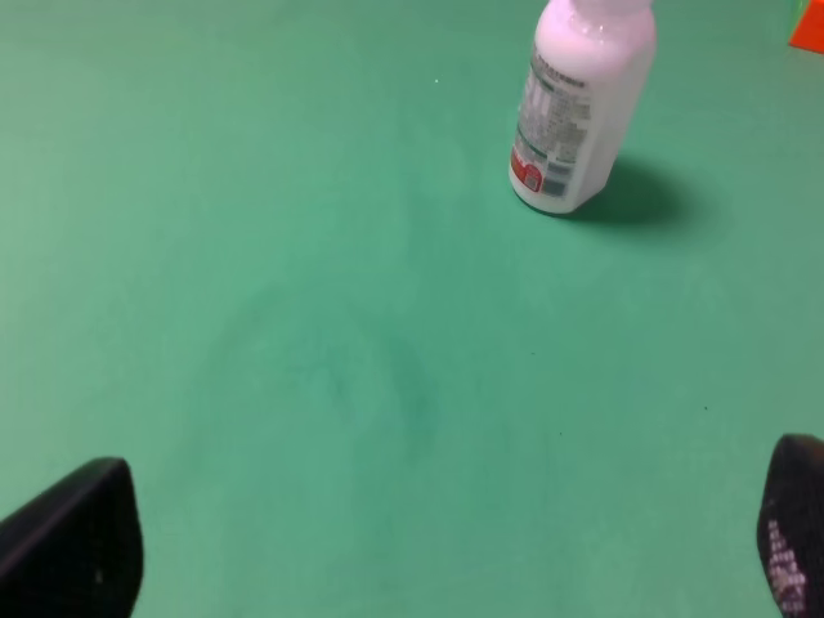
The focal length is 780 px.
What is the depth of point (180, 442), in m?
0.369
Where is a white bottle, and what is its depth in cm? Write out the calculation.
Pixel: (594, 52)
Edge pixels: (525, 91), (631, 113)
Size in the image = sqrt((631 - 525)^2 + (113 - 91)^2) = 108 px
Real size: about 5.3 cm
Distance = focal length * real size / size in the image = 780 * 5.3 / 108 = 38.3 cm
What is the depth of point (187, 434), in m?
0.371
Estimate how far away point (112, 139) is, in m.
0.469
